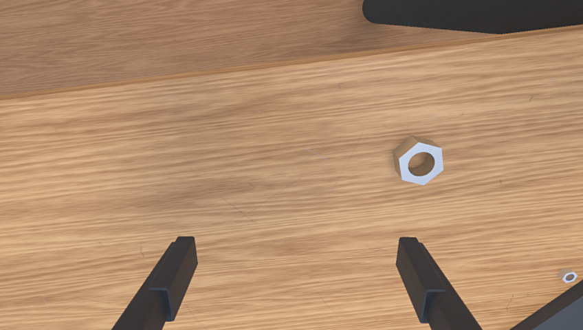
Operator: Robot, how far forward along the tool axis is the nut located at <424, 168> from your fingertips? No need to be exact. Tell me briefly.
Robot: About 94 mm.
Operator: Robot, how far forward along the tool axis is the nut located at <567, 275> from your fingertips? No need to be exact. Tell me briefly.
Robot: About 103 mm.
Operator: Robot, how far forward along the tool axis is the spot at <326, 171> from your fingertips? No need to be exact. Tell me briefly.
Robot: About 99 mm.
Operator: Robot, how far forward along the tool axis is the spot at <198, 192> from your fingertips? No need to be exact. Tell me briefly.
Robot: About 96 mm.
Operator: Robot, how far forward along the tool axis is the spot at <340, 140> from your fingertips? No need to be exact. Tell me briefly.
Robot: About 98 mm.
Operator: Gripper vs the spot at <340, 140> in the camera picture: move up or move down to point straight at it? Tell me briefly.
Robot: Up, toward the spot at <340, 140>.
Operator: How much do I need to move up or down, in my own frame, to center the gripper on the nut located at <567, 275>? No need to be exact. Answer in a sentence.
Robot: Shift 95 mm down to line up.
